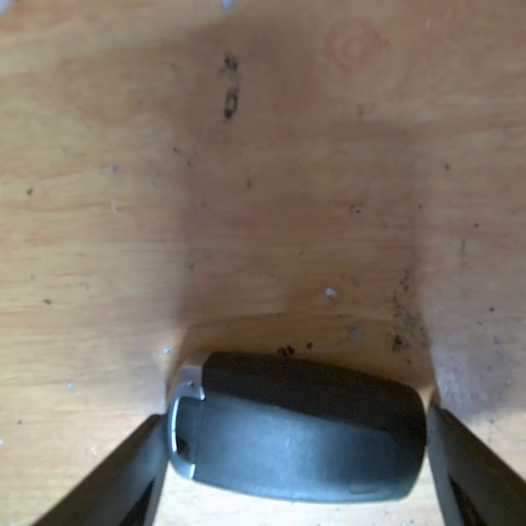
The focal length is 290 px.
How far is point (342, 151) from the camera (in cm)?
7.6
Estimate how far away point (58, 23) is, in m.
0.071
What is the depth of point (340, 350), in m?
0.091
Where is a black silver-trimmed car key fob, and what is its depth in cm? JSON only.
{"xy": [281, 428], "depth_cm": 7.9}
